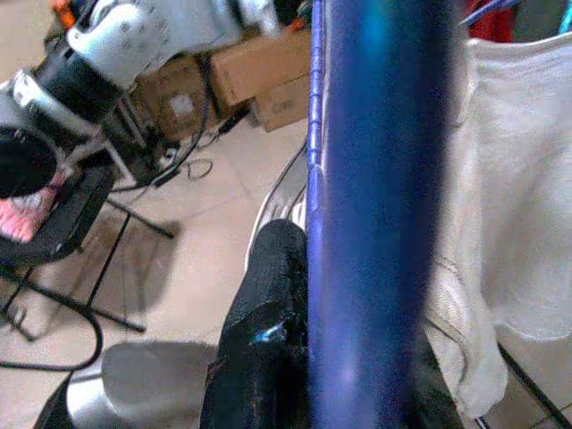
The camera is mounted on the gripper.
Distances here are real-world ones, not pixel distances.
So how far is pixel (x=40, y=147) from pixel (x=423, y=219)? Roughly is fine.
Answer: 29 cm
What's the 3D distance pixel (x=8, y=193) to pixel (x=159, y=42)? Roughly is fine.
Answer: 16 cm
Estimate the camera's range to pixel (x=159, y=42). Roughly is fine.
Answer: 25 cm
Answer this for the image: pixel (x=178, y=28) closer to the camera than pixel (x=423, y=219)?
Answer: nope
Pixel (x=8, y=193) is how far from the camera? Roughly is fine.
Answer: 27 cm
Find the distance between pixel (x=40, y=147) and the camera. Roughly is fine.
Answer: 27 cm
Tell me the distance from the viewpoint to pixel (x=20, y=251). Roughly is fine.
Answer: 91 cm
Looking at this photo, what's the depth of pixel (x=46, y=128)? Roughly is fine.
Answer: 27 cm
